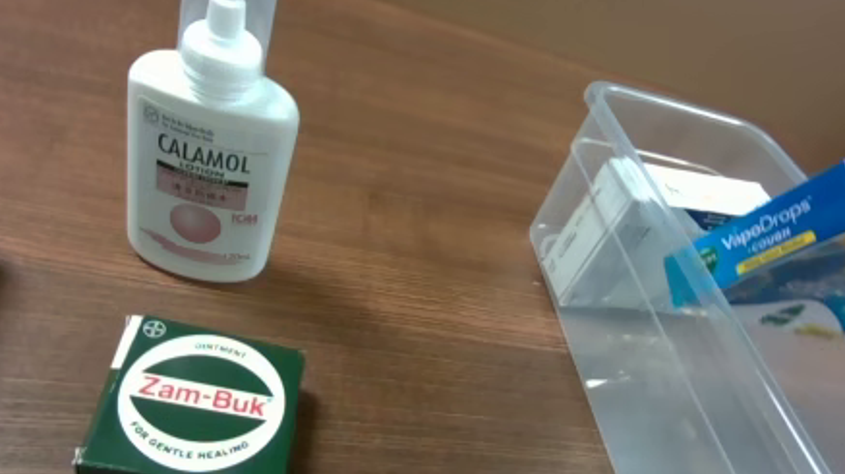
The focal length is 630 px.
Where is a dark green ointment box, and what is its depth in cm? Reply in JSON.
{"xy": [186, 447], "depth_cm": 20.5}
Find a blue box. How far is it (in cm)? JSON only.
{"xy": [793, 256], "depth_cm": 24.0}
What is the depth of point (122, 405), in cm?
20.8
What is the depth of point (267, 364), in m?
0.235
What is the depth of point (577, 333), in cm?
33.1
